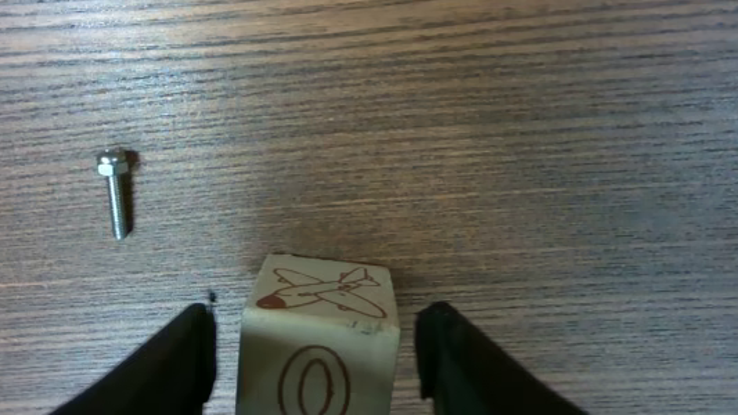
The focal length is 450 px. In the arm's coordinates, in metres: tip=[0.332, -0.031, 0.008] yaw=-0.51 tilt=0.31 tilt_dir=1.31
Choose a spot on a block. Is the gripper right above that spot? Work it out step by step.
Block: at (319, 323)
Spot straight below the gripper: (320, 326)
Gap right in the picture ≈ 0.001 m
Gap up in the picture ≈ 0.007 m
Picture right, in the arm's axes = (cos(yaw), sin(yaw)) = (cos(-0.51), sin(-0.51)) = (0.873, -0.488)
Picture up, in the arm's axes = (-sin(yaw), cos(yaw)) = (0.488, 0.873)
Move = gap right × picture right + gap up × picture up = 0.001 × (0.873, -0.488) + 0.007 × (0.488, 0.873) = (0.004, 0.006) m
Target = tip + move = (0.332, -0.031) + (0.004, 0.006) = (0.336, -0.025) m
Length of the move = √(0.004² + 0.006²) = 0.007 m
Lined up (within 0.02 m)? 0.007 < 0.02, so yes
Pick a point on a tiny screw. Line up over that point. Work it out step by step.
Tiny screw: at (112, 166)
Spot straight below the gripper: (320, 326)
Gap right in the picture ≈ -0.052 m
Gap up in the picture ≈ 0.032 m
Picture right, in the arm's axes = (cos(yaw), sin(yaw)) = (cos(-0.51), sin(-0.51)) = (0.873, -0.488)
Picture up, in the arm's axes = (-sin(yaw), cos(yaw)) = (0.488, 0.873)
Move = gap right × picture right + gap up × picture up = -0.052 × (0.873, -0.488) + 0.032 × (0.488, 0.873) = (-0.030, 0.053) m
Target = tip + move = (0.332, -0.031) + (-0.030, 0.053) = (0.302, 0.022) m
Length of the move = √((-0.030)² + 0.053²) = 0.061 m
Lined up before moving (within 0.02 m)? 0.061 ≥ 0.02, so no
